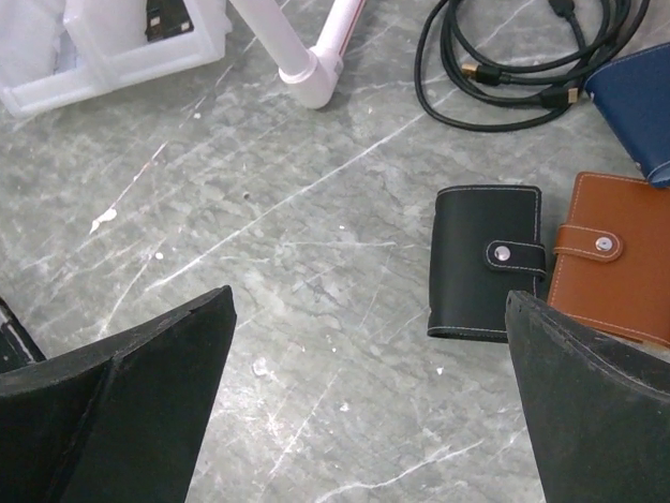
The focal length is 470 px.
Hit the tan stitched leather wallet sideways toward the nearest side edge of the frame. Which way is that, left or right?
right
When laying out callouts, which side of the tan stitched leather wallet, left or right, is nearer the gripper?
left
